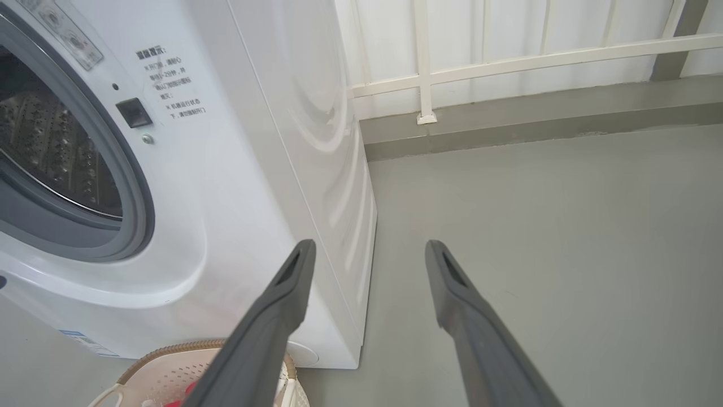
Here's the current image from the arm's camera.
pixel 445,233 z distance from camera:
0.689 m
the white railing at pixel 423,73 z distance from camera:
0.955 m
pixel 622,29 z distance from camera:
0.878 m
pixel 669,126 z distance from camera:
0.828 m
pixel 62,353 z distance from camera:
0.641 m
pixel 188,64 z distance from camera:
0.180 m
